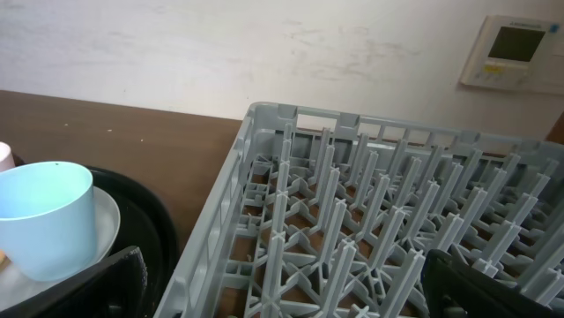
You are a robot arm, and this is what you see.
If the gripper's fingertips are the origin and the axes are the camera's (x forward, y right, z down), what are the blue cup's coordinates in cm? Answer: (11.1, -16.8, 1.0)
